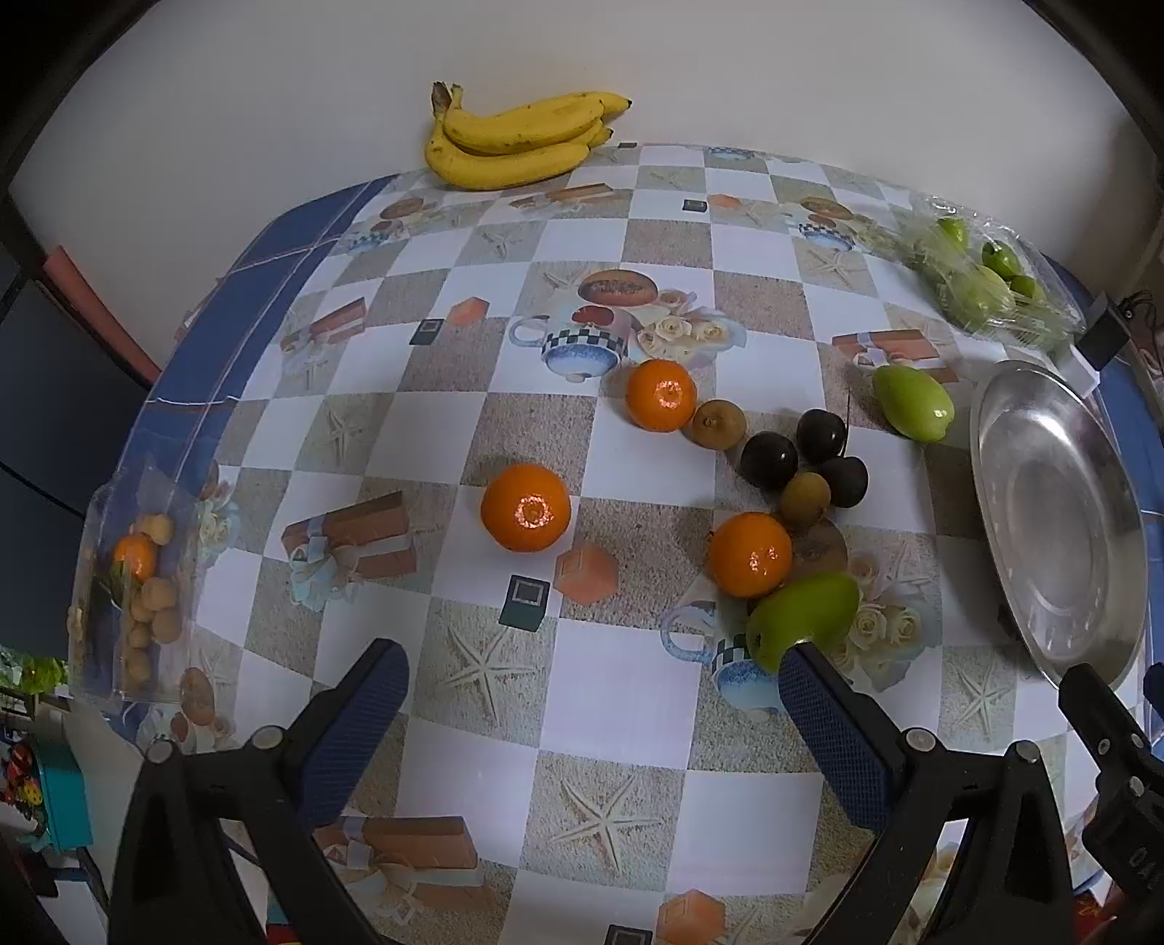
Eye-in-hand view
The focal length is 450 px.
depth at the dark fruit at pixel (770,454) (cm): 20.0
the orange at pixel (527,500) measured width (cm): 3.9
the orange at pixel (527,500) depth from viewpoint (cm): 19.3
